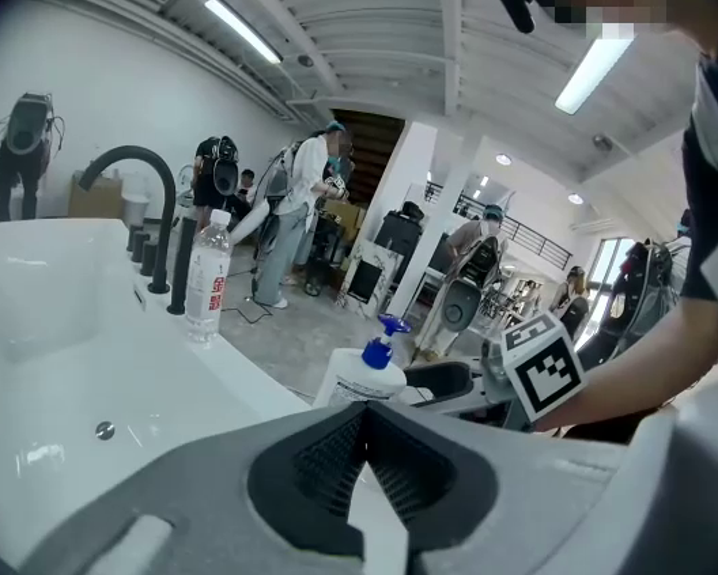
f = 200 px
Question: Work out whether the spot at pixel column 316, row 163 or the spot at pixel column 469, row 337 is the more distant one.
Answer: the spot at pixel column 469, row 337

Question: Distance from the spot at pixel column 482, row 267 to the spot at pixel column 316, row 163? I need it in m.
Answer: 1.56 m

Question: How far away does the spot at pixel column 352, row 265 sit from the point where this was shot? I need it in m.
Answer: 2.25 m

